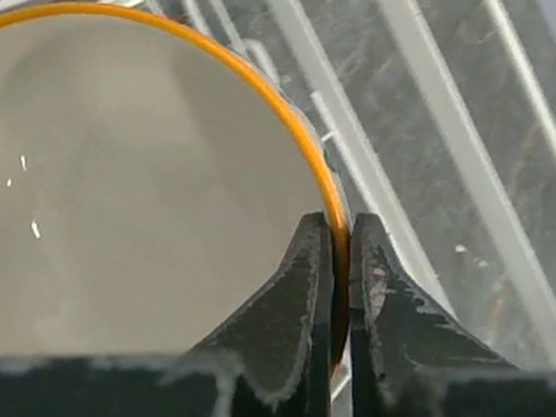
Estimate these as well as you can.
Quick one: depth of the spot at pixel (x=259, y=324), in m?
It's 0.090 meters away.
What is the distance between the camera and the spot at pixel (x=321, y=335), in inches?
I'd estimate 3.4 inches.
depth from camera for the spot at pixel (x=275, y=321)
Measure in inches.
3.6 inches from the camera.
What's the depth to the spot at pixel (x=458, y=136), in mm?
The spot at pixel (x=458, y=136) sits about 256 millimeters away.
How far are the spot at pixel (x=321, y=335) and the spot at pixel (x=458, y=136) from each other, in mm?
My estimate is 186 millimeters.
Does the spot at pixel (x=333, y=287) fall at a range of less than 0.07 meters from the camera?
No.
